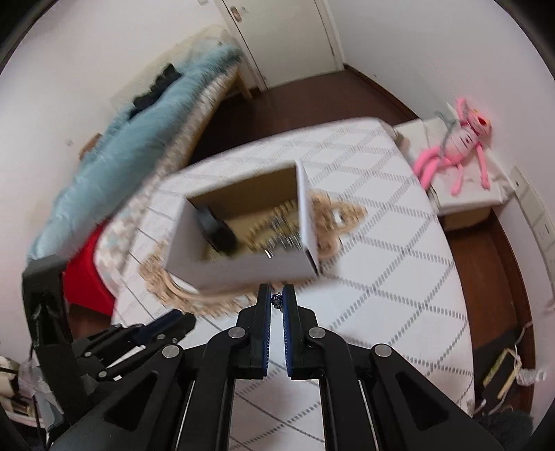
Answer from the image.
how far away is point (202, 303) from the camera in this shot
=> 27.0 cm
From this vantage point, how far off is point (278, 72)?
=> 171.3 cm
How far is point (289, 341) from me, looking through this camera?
=> 7.3 cm
In this picture, how far from the camera is point (334, 149)?
=> 34.3 cm
camera to point (341, 222) longer than camera to point (332, 314)?
=> Yep
